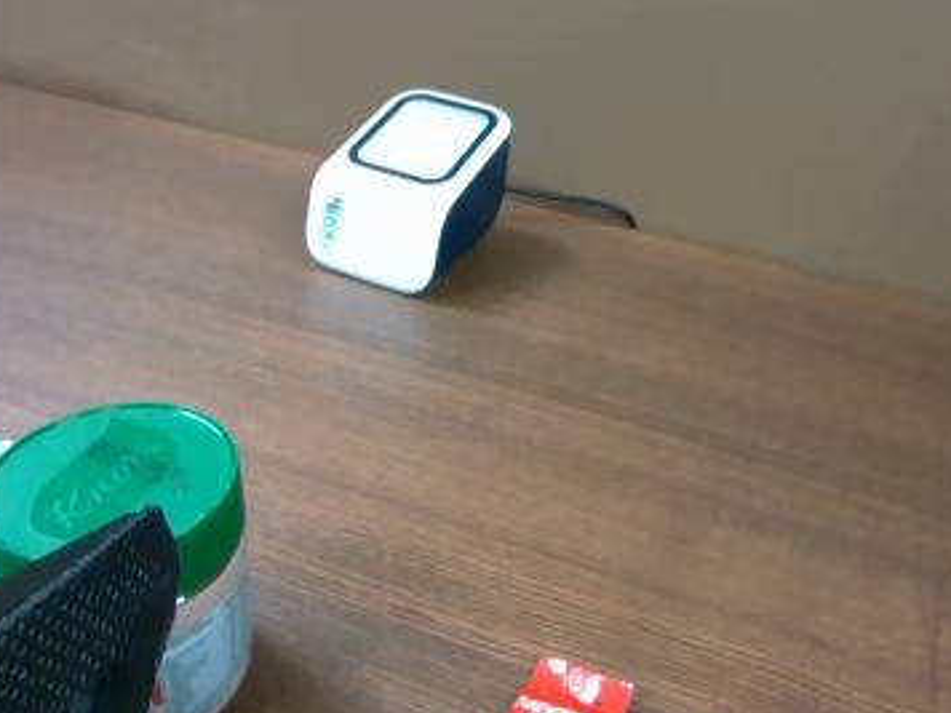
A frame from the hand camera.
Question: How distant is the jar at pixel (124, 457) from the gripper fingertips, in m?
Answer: Roughly 0.204 m

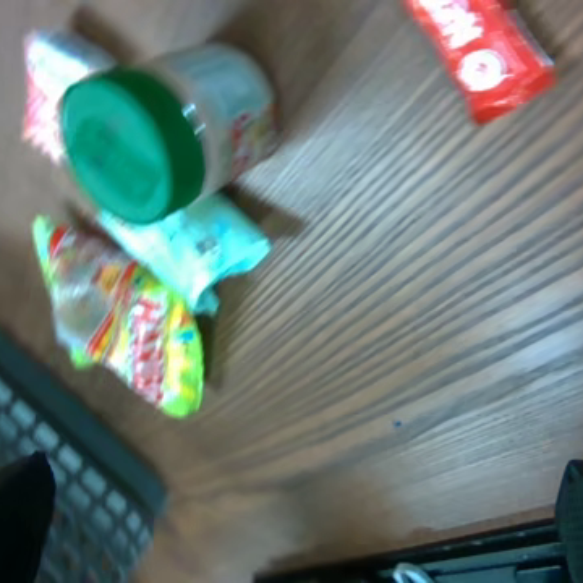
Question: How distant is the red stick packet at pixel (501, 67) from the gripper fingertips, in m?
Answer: Roughly 0.172 m

